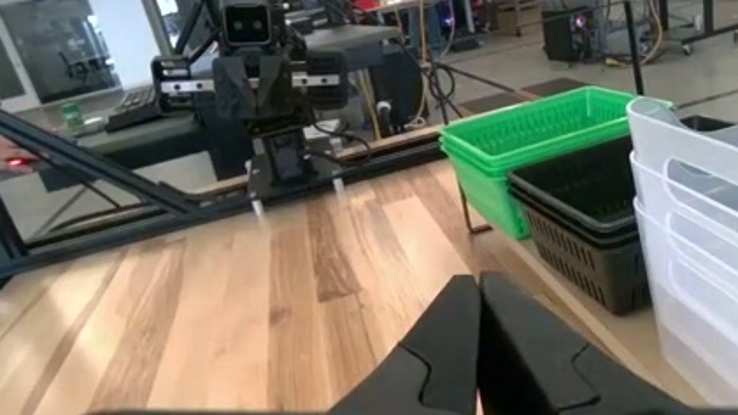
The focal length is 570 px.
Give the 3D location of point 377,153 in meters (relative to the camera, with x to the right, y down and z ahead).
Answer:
(0.014, -0.075, 0.782)

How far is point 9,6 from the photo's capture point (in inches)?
139.26

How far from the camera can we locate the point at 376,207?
624 millimetres

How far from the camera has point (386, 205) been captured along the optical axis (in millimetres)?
621

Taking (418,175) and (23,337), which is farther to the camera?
(418,175)

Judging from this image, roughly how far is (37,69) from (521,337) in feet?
13.826

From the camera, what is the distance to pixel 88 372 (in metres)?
0.465

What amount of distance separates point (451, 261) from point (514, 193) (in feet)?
0.293

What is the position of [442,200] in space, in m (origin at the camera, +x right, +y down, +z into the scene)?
(0.079, -0.008, 0.590)

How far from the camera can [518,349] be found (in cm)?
7.2

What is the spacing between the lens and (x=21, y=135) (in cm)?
73.3

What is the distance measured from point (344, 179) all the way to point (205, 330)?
306 mm

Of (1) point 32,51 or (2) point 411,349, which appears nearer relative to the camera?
(2) point 411,349

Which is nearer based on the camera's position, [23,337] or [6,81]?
[23,337]

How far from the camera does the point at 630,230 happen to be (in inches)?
13.20

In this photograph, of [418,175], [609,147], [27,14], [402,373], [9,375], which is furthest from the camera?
[27,14]

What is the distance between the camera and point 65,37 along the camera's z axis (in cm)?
362.4

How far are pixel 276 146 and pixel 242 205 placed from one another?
8.7 cm

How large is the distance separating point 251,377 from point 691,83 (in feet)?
10.890

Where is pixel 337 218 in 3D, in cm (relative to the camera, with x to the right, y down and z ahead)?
(-3.3, 1.1, 62.8)

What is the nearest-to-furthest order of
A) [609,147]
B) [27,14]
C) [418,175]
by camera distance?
1. [609,147]
2. [418,175]
3. [27,14]

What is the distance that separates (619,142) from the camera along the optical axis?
408 millimetres
